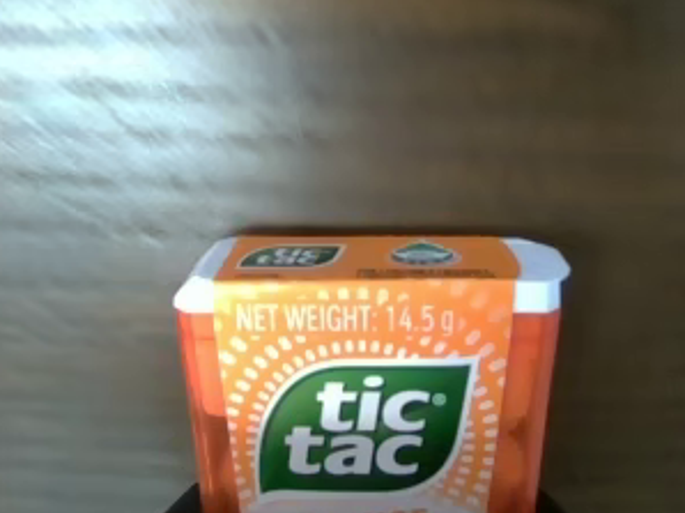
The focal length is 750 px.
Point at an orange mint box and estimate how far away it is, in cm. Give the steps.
Location: (366, 339)
Endpoints: (196, 453), (541, 453)
Span in pixels = 541 − 196 = 345 px
Actual span ≈ 3.4 cm
Distance = focal length × actual span ÷ span in pixels = 750 × 3.4 ÷ 345 = 7.4 cm
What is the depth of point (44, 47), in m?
0.08
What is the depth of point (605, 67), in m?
0.09
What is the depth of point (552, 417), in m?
0.10
